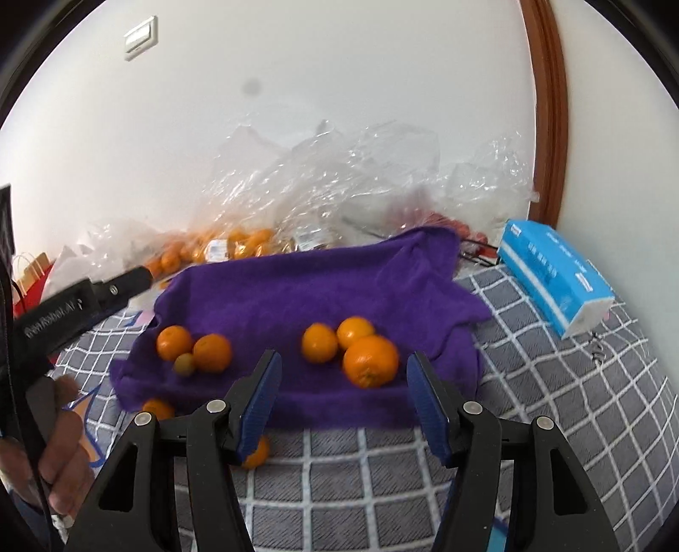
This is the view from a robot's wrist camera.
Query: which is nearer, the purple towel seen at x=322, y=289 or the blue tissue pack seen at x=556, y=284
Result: the blue tissue pack
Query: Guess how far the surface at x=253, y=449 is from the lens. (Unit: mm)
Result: 68 mm
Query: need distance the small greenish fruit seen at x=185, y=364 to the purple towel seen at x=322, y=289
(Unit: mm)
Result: 178 mm
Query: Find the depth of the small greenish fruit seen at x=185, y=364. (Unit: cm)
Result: 21.6 cm
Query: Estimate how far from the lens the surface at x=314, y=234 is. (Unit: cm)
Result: 36.1 cm
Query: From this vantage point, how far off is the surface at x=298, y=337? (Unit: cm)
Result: 25.7 cm
